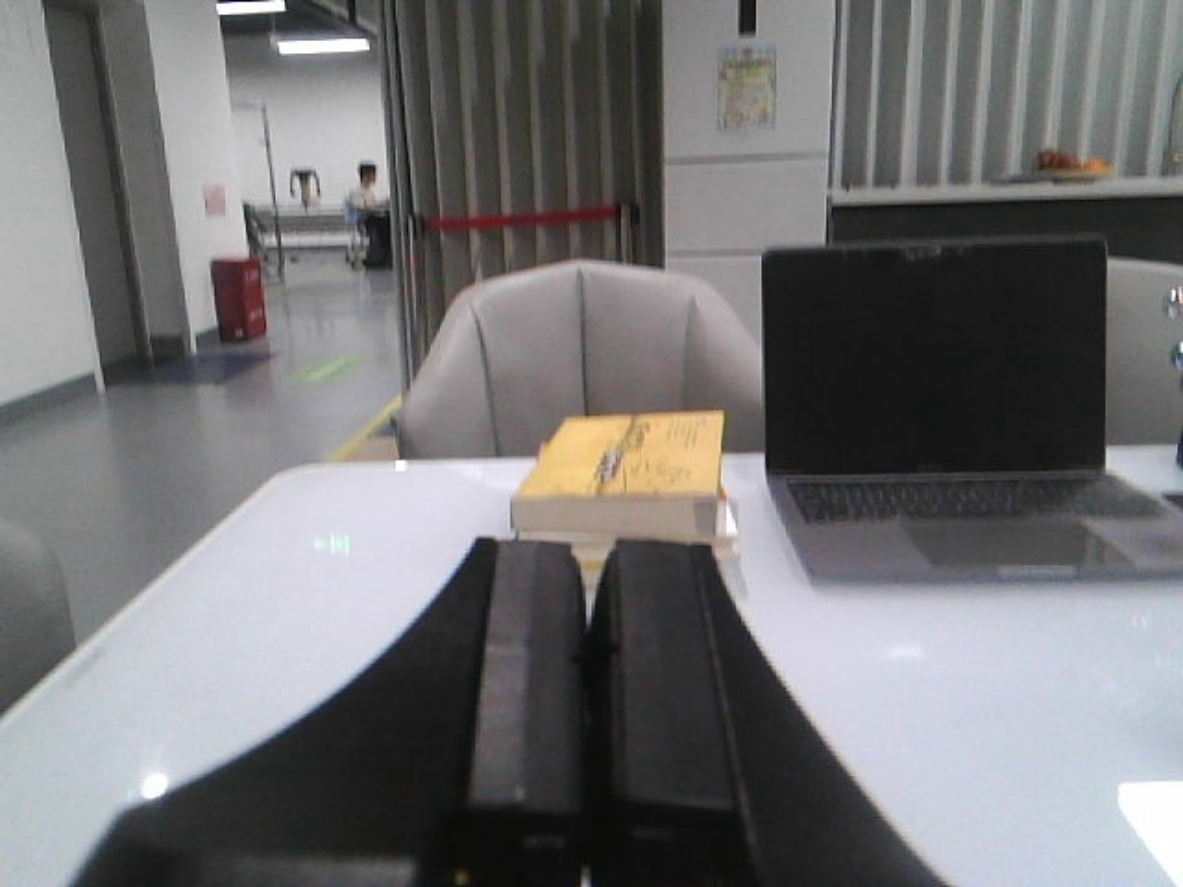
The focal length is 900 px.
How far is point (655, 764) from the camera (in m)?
0.076
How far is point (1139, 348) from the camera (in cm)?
108.1
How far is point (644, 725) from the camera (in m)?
0.081
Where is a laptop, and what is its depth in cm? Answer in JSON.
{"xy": [934, 368], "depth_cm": 81.5}
